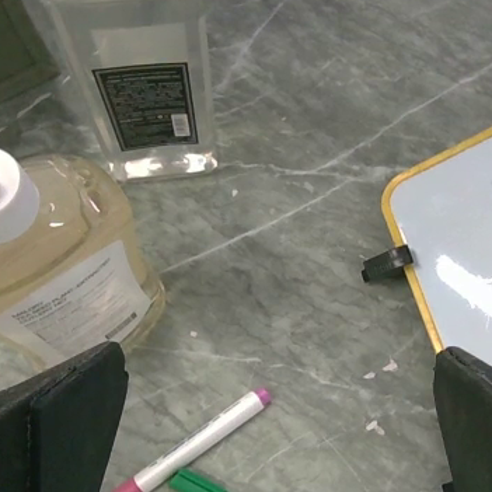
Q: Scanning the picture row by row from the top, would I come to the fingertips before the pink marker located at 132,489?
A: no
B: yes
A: B: yes
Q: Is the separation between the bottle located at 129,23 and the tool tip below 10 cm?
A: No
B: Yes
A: A: No
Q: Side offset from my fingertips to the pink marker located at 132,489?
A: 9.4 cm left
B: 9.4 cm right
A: A: 9.4 cm left
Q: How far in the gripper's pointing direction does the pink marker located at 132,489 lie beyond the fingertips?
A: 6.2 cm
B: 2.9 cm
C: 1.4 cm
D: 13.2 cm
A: B: 2.9 cm
